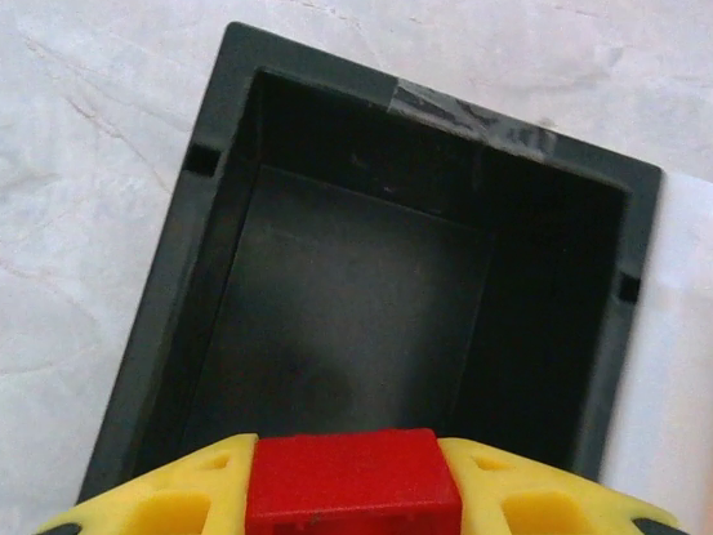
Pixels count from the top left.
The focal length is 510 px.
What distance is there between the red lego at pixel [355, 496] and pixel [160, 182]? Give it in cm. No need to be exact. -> 16 cm
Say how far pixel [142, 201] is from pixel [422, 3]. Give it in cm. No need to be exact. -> 14 cm
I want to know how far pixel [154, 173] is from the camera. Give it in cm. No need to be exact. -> 19 cm
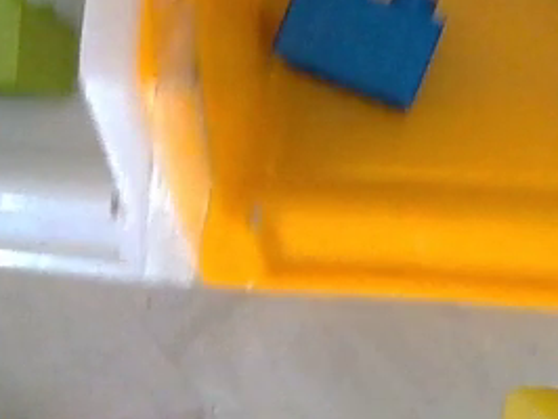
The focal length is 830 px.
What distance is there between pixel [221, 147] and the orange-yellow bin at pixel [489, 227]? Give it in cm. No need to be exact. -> 5 cm
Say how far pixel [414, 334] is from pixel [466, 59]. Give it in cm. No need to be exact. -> 7 cm
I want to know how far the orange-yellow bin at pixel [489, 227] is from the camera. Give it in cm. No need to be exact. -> 16 cm
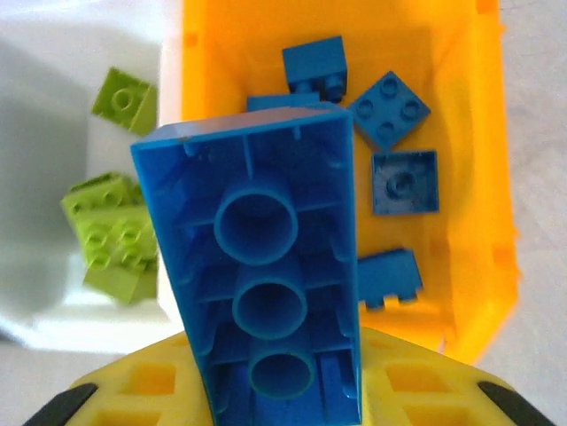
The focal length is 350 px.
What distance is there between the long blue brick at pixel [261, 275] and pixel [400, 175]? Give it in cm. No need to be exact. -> 13 cm
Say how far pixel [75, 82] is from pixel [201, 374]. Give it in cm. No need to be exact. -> 23 cm
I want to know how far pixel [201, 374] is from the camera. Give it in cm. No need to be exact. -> 7 cm
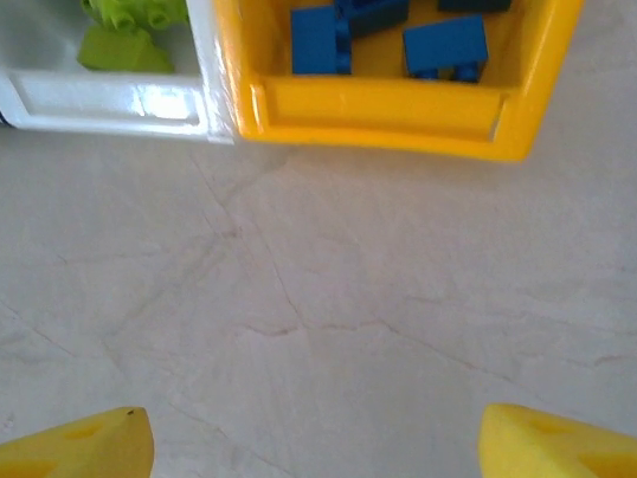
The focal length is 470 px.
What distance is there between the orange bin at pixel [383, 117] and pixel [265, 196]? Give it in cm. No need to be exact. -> 7 cm
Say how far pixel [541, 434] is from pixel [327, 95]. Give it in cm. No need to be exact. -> 14 cm
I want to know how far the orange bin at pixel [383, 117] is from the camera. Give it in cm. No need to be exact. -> 19 cm
